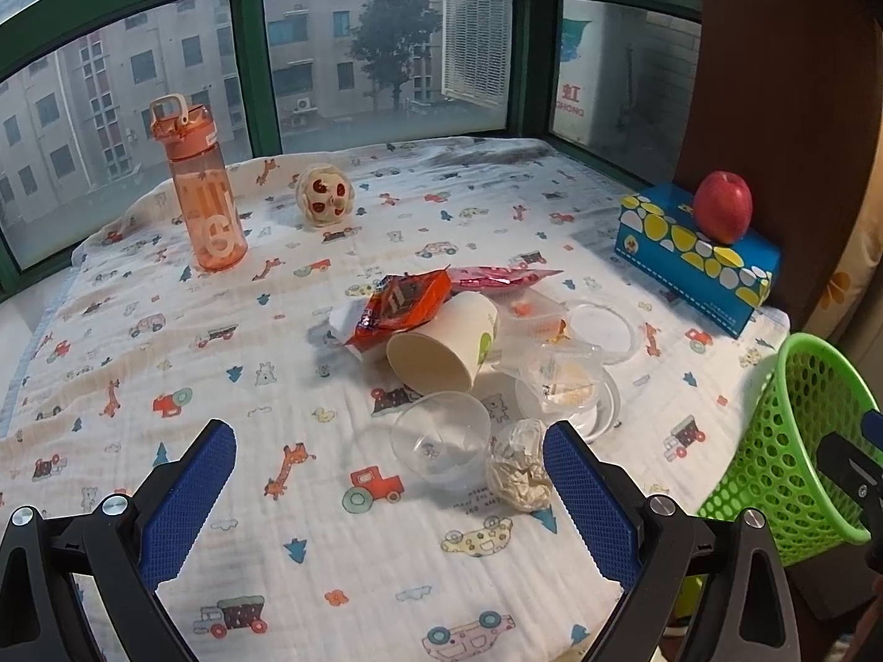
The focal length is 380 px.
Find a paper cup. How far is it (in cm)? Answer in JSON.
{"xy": [440, 356], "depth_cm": 28.0}
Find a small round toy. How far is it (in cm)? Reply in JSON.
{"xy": [326, 196], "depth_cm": 49.6}
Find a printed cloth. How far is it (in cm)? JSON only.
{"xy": [416, 602], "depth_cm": 18.9}
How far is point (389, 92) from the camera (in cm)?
68.1
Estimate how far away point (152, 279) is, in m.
0.467
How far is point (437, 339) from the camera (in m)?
0.275
